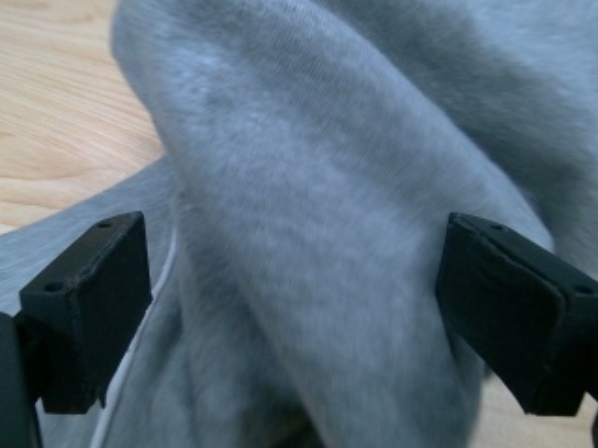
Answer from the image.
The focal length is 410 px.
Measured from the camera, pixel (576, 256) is 12 cm away.
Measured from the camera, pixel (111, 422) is 11 cm away.
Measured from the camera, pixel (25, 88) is 19 cm away.
